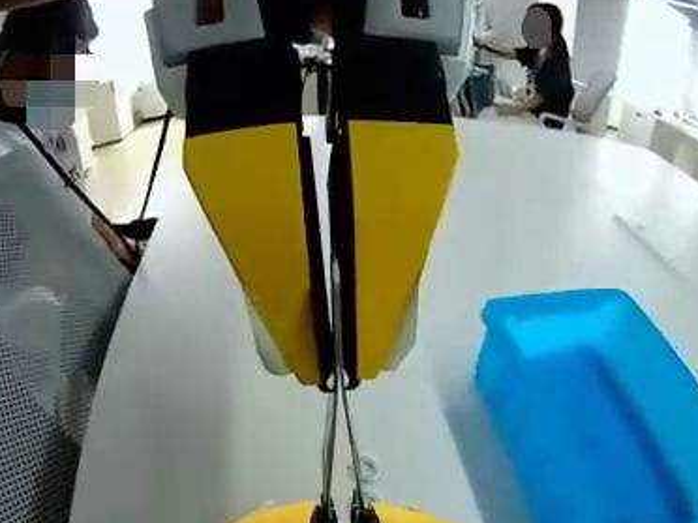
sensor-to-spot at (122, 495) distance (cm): 15.7
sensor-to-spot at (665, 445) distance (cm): 17.0
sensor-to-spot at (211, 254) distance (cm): 34.6
